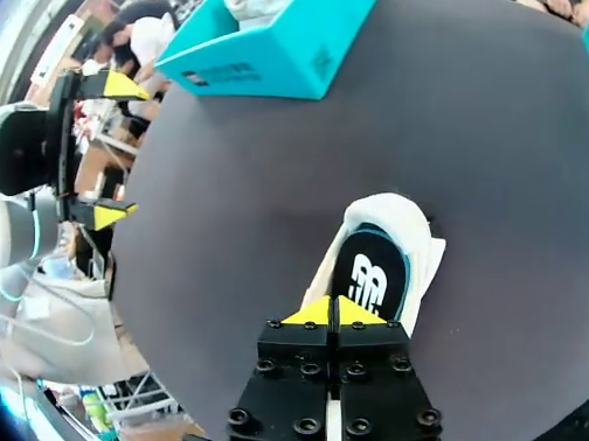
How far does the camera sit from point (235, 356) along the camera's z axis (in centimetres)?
31.8

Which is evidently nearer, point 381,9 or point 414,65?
point 414,65

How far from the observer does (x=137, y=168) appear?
23.83 inches

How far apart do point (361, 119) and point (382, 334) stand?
26.6cm

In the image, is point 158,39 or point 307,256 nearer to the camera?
point 307,256

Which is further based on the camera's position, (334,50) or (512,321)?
(334,50)

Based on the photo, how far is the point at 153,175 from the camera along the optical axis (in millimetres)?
529

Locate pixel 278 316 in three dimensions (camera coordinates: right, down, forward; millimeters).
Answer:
(-23, 119, 290)

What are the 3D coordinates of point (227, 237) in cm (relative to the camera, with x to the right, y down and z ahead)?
(-10.0, 2.5, 35.5)

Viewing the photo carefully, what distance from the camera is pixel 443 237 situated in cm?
21.1

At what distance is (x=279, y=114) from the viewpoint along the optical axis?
346mm

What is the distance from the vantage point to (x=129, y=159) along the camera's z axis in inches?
79.57

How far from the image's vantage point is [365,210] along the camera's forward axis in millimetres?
145

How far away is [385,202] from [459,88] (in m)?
0.219

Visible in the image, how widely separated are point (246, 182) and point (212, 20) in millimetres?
445

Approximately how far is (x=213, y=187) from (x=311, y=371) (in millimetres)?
367

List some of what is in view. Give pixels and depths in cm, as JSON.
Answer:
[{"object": "insole", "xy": [368, 278], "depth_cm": 16.4}]

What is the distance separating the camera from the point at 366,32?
0.297 m
